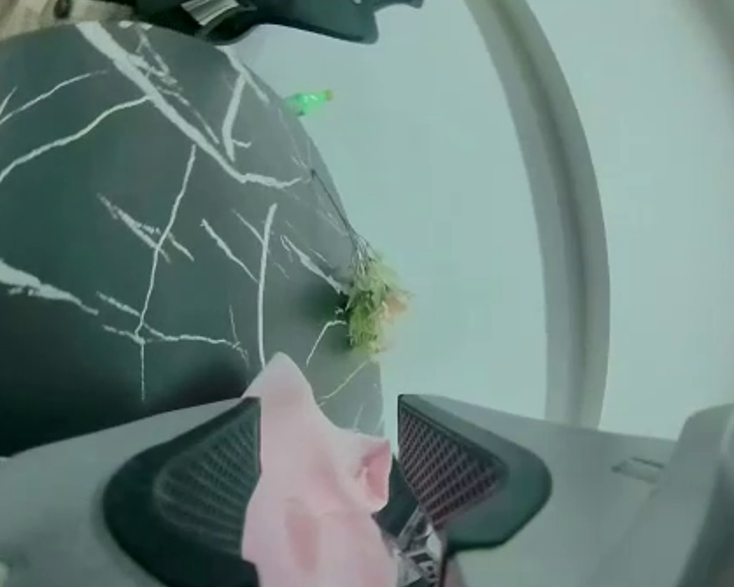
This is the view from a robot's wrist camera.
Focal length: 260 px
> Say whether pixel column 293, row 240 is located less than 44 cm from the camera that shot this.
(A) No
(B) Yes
(B)
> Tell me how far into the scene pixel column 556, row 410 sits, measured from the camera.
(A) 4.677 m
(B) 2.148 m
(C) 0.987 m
(C)
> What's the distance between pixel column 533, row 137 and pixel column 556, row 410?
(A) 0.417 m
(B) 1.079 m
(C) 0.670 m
(B)
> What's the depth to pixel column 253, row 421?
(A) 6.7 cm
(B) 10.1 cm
(B)
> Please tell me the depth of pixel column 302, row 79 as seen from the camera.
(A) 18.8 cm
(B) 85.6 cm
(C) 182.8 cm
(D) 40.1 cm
(B)
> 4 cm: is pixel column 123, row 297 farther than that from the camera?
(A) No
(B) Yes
(B)
